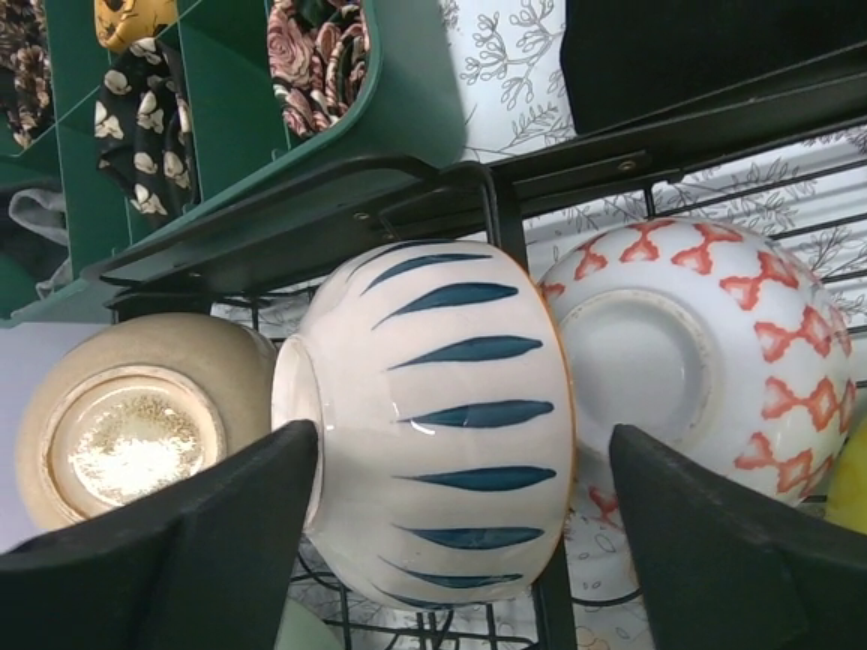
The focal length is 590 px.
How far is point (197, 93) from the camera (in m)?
0.289
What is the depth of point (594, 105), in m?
0.233
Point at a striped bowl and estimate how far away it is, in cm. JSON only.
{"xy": [425, 367], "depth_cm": 13.3}
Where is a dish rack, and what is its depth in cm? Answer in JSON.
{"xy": [182, 270], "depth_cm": 24.7}
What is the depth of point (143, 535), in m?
0.077
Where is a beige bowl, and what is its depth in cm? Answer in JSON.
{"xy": [161, 397], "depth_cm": 20.4}
